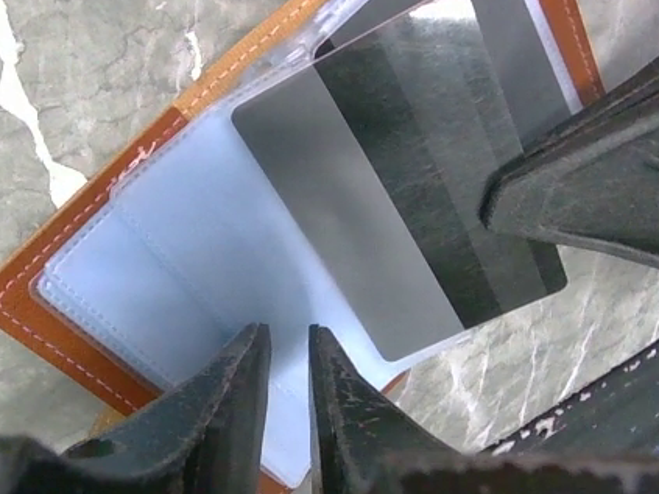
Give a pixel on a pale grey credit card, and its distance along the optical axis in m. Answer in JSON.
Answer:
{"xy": [399, 186], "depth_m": 0.146}

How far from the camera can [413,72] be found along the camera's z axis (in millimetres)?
139

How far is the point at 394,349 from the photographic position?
0.171 m

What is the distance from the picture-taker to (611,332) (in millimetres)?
238

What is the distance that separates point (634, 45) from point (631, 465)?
199 mm

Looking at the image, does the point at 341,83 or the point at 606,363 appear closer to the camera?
the point at 341,83

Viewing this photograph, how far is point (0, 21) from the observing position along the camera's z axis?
0.112m

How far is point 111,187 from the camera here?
0.417 feet

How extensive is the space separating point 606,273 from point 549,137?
10.2 cm

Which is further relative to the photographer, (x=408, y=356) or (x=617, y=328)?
(x=617, y=328)

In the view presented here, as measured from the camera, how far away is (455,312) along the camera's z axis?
167 mm

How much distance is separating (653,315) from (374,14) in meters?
0.183

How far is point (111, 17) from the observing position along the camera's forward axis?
0.121 m

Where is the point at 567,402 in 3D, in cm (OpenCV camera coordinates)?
(9.2, 6.1, 23.7)

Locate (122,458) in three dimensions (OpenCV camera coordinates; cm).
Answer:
(-2.4, 2.4, 6.8)

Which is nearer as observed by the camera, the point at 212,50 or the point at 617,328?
the point at 212,50

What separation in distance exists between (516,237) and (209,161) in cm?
8.0

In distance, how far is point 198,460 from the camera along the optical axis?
6.9cm
